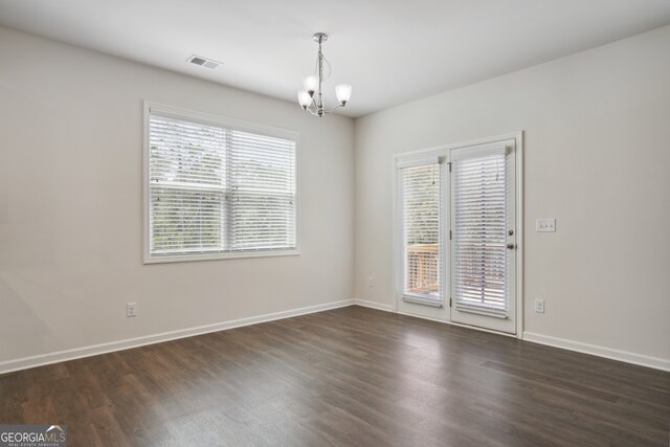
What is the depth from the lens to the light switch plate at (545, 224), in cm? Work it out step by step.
Edges: (535, 225), (556, 225)
Physical size across the view ≈ 20.7 cm
Apparent size = 556 − 535 = 21 px
Focal length ≈ 390 px
Distance from the camera = focal length × physical size ÷ apparent size = 390 × 20.7 ÷ 21 = 384.4 cm
